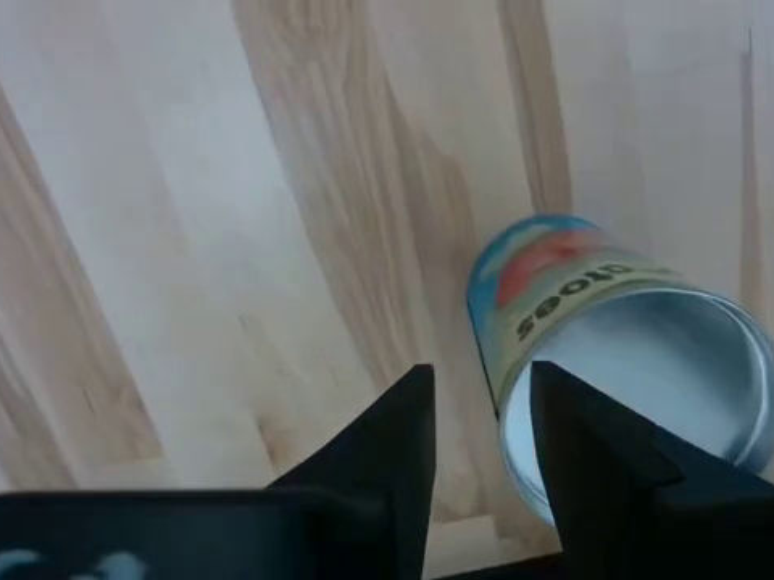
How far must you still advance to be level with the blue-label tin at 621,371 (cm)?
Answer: About 2.9 centimetres
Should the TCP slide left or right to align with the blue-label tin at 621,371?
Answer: Right
